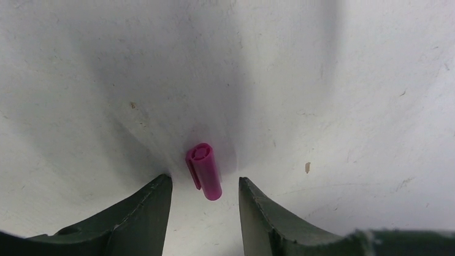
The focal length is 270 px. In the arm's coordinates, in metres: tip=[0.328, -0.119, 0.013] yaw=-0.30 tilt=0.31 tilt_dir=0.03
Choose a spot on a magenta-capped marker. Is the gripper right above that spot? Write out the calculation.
Magenta-capped marker: pixel (199, 159)
Spot straight below the gripper: (202, 180)
Offset right in the picture ≈ -0.001 m
Offset up in the picture ≈ 0.021 m
Picture right, in the arm's axes = (cos(yaw), sin(yaw)) = (cos(-0.30), sin(-0.30)) = (0.955, -0.296)
Picture up, in the arm's axes = (-sin(yaw), cos(yaw)) = (0.296, 0.955)
Move = offset right * picture right + offset up * picture up = -0.001 * (0.955, -0.296) + 0.021 * (0.296, 0.955) = (0.005, 0.020) m
Target = tip + move = (0.328, -0.119) + (0.005, 0.020) = (0.333, -0.099) m
Length of the move = sqrt(0.005^2 + 0.020^2) = 0.021 m
Lined up (within 0.02 m)? 0.021 >= 0.02, so no
